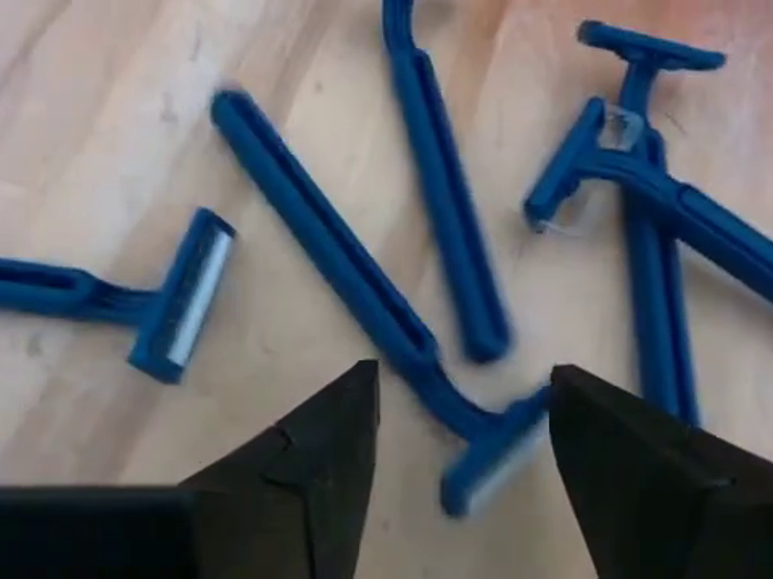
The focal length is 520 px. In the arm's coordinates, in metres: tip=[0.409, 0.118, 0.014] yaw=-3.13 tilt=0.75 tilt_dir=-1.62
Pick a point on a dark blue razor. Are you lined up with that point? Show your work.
Dark blue razor: pixel (480, 311)
Spot straight below the gripper: (453, 390)
Error right in the image ≈ 0.006 m
Error up in the image ≈ 0.018 m
Image right, in the arm's axes = (cos(yaw), sin(yaw)) = (cos(-3.13), sin(-3.13)) = (-1.000, -0.012)
Image up, in the arm's axes = (-sin(yaw), cos(yaw)) = (0.012, -1.000)
Move = error right × image right + error up × image up = 0.006 × (-1.000, -0.012) + 0.018 × (0.012, -1.000) = (-0.006, -0.018) m
New position = tip + move = (0.409, 0.118) + (-0.006, -0.018) = (0.403, 0.100) m
Distance to move = √((-0.006)² + (-0.018)²) = 0.019 m
Lined up (within 0.02 m)? 0.019 < 0.02, so yes
